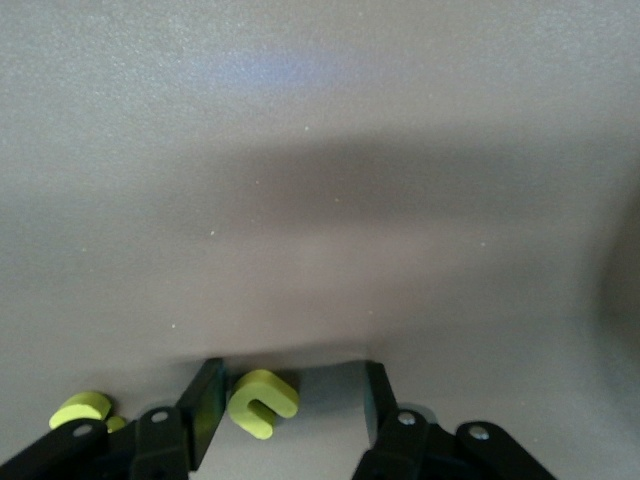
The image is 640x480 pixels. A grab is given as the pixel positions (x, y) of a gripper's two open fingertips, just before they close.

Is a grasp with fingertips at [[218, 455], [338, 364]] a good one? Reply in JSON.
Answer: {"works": true}

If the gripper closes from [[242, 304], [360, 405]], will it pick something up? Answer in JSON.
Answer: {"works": false, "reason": "misses"}

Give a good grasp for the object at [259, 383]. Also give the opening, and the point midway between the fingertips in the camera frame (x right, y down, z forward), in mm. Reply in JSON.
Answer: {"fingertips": [[204, 389], [323, 407]], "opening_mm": 48, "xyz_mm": [-23, 63, 155]}

